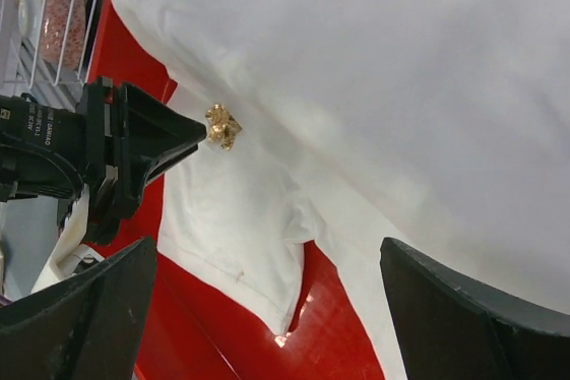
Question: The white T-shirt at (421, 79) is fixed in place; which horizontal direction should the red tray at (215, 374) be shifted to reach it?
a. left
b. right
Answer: b

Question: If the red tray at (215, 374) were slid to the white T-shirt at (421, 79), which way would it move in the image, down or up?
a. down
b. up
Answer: b

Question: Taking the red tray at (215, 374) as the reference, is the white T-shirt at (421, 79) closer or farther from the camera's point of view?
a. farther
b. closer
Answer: b

